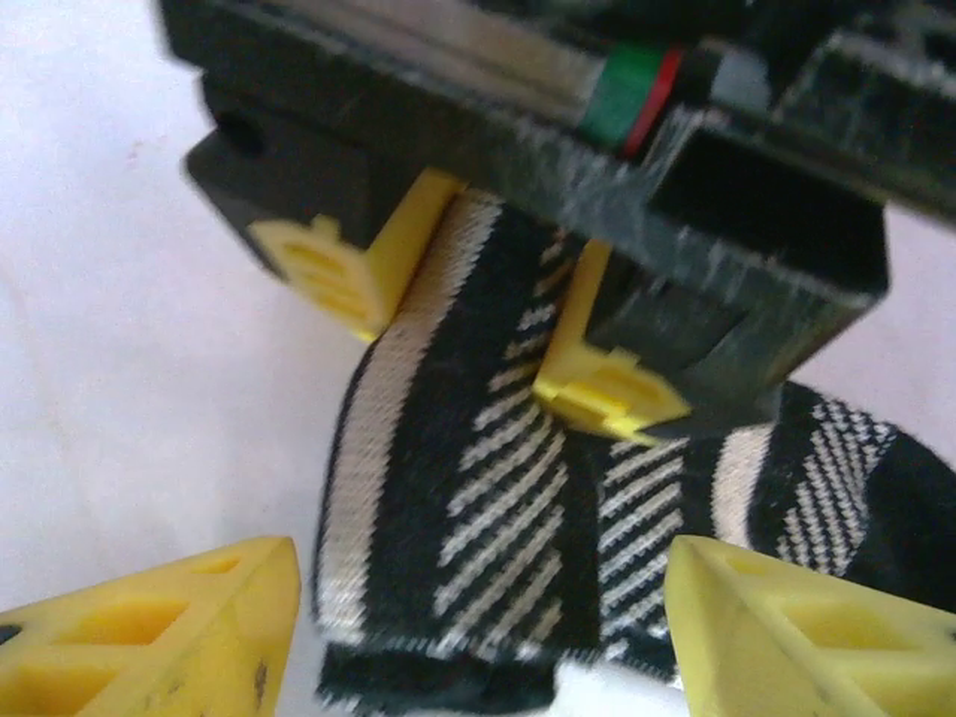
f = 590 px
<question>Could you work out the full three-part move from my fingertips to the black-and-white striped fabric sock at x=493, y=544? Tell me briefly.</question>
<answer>0.001 m to the right, 0.009 m up and 0.004 m back in the hand's frame.</answer>
